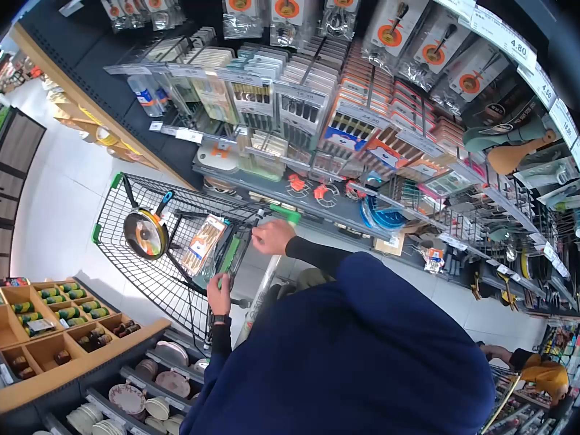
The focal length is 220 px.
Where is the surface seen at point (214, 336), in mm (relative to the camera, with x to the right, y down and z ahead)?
(-199, 314, 508)

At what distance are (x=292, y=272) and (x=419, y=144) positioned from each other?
4.284 ft

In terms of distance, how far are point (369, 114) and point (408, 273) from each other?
1.53m

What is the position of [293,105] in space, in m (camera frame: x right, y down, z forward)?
(0.008, -0.266, 0.486)

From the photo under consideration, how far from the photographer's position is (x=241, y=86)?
0.47 metres

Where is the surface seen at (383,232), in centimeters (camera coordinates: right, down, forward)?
(53.6, 8.4, 120.7)

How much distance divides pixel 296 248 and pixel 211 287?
0.28 meters

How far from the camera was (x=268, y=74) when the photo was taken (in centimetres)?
43.0

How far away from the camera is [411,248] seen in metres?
1.45

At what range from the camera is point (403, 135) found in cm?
37.3

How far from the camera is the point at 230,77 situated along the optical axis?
1.238 feet

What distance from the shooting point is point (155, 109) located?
0.63m

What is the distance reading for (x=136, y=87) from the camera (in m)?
0.51

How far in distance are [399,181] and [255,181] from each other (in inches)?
28.58

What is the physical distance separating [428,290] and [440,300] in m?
0.26

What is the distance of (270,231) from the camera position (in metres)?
0.56

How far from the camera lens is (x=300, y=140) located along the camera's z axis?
678 mm

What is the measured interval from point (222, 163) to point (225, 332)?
3.029 ft
